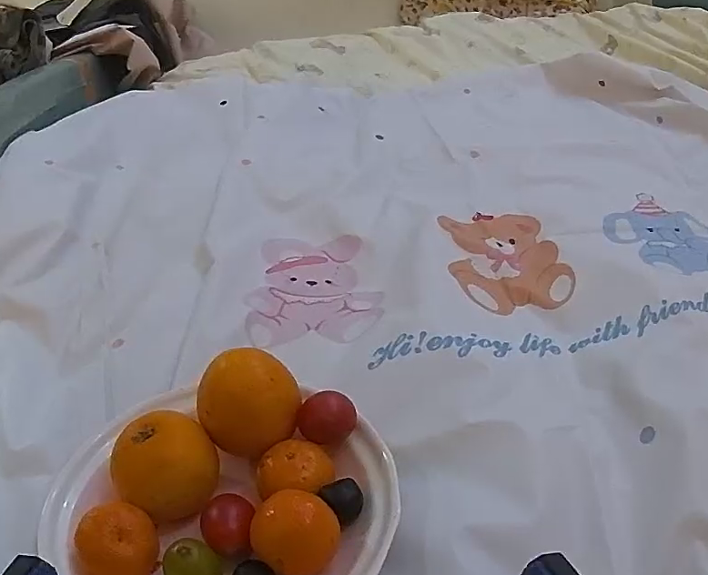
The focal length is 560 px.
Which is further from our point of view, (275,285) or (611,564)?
(275,285)

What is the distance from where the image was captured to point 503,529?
0.248 metres

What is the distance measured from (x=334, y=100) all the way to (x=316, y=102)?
0.111 ft

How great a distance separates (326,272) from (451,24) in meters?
0.933

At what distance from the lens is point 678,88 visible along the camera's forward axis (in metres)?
0.690

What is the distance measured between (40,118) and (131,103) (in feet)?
0.506

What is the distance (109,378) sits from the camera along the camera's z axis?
37.0cm

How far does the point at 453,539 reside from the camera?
0.248 m

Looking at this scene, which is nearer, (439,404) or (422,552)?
(422,552)

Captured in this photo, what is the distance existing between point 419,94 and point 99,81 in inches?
22.08

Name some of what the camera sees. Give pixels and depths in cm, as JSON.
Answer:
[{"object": "white bedsheet", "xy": [584, 489], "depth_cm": 26.4}]

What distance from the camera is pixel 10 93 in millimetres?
601

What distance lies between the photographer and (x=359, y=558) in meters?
0.242

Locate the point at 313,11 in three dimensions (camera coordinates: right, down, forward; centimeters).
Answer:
(-9.6, -82.9, 152.5)

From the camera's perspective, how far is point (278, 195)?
0.581 m

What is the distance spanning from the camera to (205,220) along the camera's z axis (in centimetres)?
54.6

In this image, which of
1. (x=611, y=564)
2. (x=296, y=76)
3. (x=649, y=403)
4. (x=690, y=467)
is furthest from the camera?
(x=296, y=76)

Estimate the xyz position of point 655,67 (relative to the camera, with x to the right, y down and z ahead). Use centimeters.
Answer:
(54.7, -42.2, 86.0)
